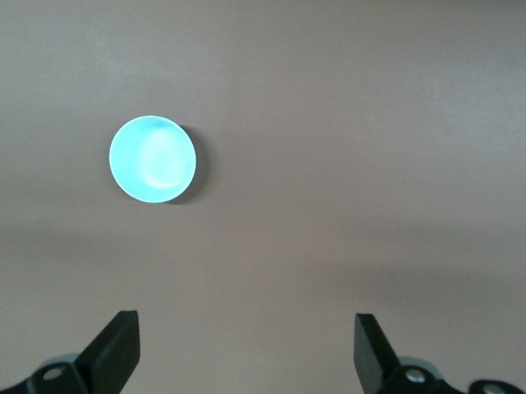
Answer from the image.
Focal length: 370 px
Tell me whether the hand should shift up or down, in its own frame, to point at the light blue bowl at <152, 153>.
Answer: Move the gripper up.
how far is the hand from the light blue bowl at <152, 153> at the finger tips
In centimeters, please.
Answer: 42.8 cm away.
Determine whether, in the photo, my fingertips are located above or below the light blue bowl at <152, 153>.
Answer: The fingertips appear below the light blue bowl at <152, 153> in the photo.
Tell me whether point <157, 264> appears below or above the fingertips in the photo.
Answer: In the photo, point <157, 264> is above the fingertips.
